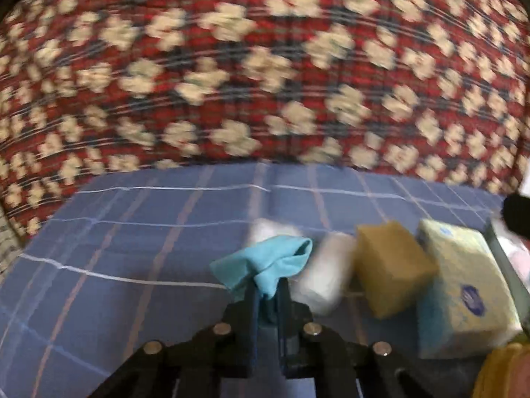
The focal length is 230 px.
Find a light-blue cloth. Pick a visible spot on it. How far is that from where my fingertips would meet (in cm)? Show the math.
Where the fingertips would meet: at (267, 286), depth ≈ 13.1 cm
Light-blue cloth: at (270, 253), depth ≈ 11.7 cm
Forward = object depth - fingertip depth = 11.7 - 13.1 = -1.4 cm
Right of the fingertips ≈ 0.2 cm
Down from the fingertips ≈ -2.2 cm
Total distance = sqrt(forward^2 + right^2 + down^2) = sqrt((-1.4)^2 + 0.2^2 + (-2.2)^2) = 2.6 cm
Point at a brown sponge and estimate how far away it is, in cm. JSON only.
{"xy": [392, 267], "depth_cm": 13.7}
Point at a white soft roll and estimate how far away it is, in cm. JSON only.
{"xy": [326, 278], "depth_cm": 15.6}
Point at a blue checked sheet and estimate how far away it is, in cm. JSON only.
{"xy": [127, 242], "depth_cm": 22.6}
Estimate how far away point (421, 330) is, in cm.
13.6
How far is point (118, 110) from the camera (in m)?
0.30
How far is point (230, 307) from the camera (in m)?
0.10
